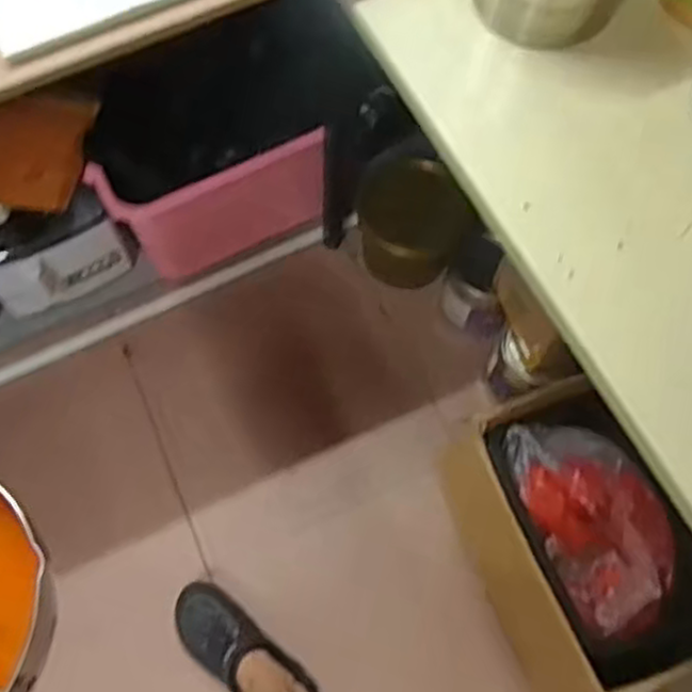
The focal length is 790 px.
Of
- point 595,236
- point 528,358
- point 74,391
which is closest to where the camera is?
point 595,236

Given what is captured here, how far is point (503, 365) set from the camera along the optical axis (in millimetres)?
1389

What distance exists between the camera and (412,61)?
84.4 cm

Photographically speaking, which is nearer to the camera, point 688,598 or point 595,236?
point 595,236

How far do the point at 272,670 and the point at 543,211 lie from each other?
0.805m

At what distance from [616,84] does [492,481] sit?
52.8cm

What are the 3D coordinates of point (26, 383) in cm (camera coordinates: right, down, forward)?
(-63.7, 7.5, 152.7)

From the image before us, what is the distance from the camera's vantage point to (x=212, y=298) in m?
1.560

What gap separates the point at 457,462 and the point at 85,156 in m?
0.752

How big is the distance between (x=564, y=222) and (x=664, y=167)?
129 millimetres

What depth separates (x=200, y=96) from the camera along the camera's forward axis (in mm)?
1301

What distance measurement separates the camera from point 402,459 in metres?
1.447

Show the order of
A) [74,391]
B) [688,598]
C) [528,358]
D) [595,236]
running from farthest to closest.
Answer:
[74,391] → [528,358] → [688,598] → [595,236]

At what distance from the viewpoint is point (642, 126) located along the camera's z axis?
85.3cm

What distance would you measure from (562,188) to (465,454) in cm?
45.4

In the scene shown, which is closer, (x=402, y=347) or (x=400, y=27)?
(x=400, y=27)

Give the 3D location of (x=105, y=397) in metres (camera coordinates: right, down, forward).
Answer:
(-0.468, 0.099, 1.505)

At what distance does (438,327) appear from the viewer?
5.115ft

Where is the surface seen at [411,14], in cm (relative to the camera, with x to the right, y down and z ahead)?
(7.5, -37.9, 87.8)

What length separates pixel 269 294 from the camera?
5.170ft

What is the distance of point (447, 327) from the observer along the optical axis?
5.118 ft

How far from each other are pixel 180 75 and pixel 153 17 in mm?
469

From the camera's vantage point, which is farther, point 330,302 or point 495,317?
point 330,302
